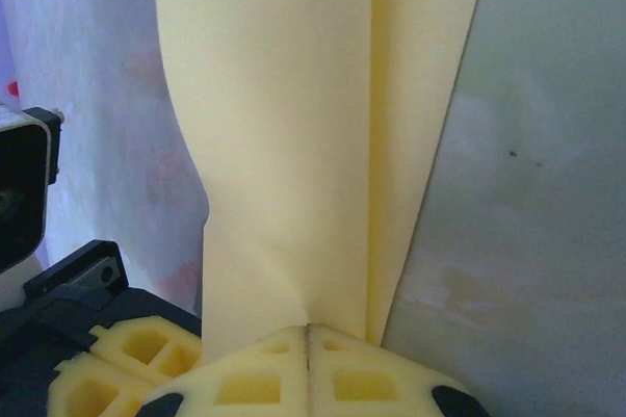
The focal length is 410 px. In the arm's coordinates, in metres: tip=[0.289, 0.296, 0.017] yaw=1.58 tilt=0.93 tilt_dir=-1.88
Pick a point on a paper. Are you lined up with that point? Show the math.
Paper: pixel (296, 123)
Going straight down, the gripper lands at: (326, 335)
Gap right in the image ≈ -0.002 m
Gap up in the image ≈ 0.050 m
Image right, in the arm's axes = (cos(yaw), sin(yaw)) = (cos(1.58), sin(1.58)) = (-0.009, 1.000)
Image up, in the arm's axes = (-sin(yaw), cos(yaw)) = (-1.000, -0.009)
Move = gap right × image right + gap up × image up = -0.002 × (-0.009, 1.000) + 0.050 × (-1.000, -0.009) = (-0.050, -0.002) m
New position = tip + move = (0.289, 0.296) + (-0.050, -0.002) = (0.239, 0.294) m
Length of the move = √((-0.050)² + (-0.002)²) = 0.050 m
Lined up (within 0.02 m)? 0.050 ≥ 0.02, so no
